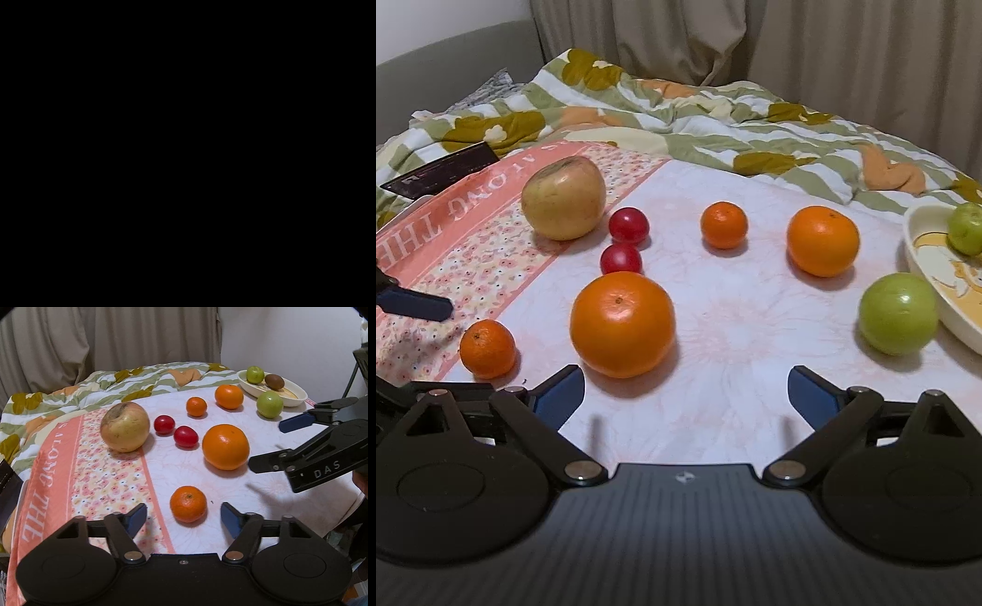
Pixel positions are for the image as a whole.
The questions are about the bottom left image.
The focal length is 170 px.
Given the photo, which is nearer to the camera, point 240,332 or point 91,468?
point 91,468

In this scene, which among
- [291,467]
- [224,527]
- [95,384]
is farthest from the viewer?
[95,384]

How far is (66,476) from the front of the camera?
209mm

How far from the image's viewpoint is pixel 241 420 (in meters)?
0.29

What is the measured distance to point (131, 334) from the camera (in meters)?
1.01

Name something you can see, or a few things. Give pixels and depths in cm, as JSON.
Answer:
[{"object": "cloth", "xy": [161, 472], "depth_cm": 21.2}, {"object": "small tangerine", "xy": [188, 504], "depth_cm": 15.2}]

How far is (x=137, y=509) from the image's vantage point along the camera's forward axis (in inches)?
5.05

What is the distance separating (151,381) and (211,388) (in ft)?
1.97

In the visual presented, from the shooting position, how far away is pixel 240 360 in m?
1.08

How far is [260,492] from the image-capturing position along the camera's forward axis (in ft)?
0.62

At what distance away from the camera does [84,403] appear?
2.488ft

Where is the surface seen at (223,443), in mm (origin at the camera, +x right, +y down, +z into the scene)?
(44, -27, 184)

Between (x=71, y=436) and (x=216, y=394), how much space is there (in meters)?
0.29

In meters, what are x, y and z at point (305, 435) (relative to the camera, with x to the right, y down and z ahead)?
(0.236, -0.063, 0.267)

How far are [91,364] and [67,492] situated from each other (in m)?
1.34

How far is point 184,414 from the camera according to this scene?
30.3 cm

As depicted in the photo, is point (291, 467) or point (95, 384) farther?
point (95, 384)

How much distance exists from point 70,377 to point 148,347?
67.7cm
